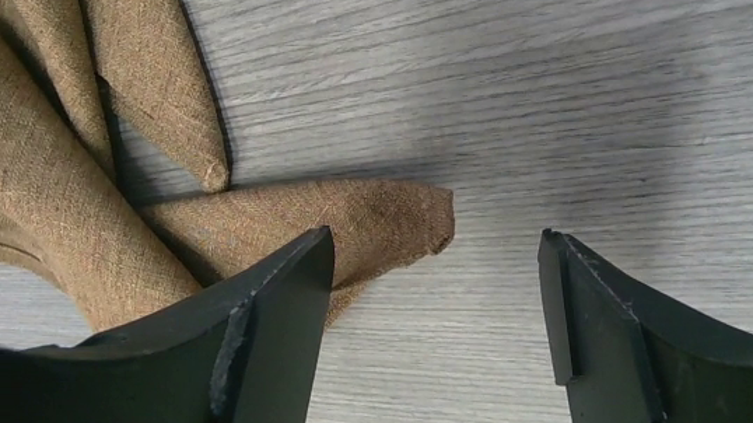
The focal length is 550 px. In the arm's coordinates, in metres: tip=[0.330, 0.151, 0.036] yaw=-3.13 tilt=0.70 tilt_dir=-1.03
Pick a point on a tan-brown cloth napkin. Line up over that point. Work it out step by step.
Tan-brown cloth napkin: at (107, 27)
Going straight down, the gripper lands at: (460, 225)
Gap right in the picture: about -0.128 m
Gap up in the picture: about 0.056 m
Picture right, in the arm's axes = (cos(yaw), sin(yaw)) = (cos(-3.13), sin(-3.13)) = (-1.000, -0.012)
Picture up, in the arm's axes = (-sin(yaw), cos(yaw)) = (0.012, -1.000)
Move = gap right * picture right + gap up * picture up = -0.128 * (-1.000, -0.012) + 0.056 * (0.012, -1.000) = (0.129, -0.054) m
Target = tip + move = (0.330, 0.151) + (0.129, -0.054) = (0.459, 0.097) m
Length of the move = sqrt(0.129^2 + (-0.054)^2) = 0.140 m
Already lined up (within 0.02 m)? 0.140 >= 0.02, so no
